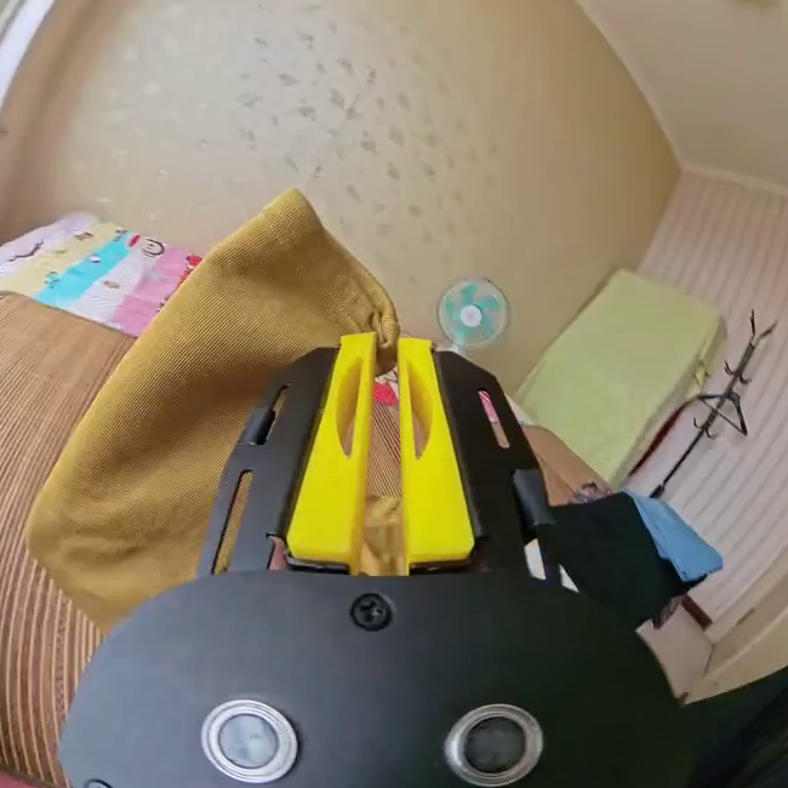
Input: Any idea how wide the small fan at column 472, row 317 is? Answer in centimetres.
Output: That'd be about 35 centimeters.
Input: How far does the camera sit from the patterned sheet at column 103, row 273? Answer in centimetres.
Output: About 77 centimeters from the camera.
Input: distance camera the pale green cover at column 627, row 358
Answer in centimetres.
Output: Roughly 189 centimeters.
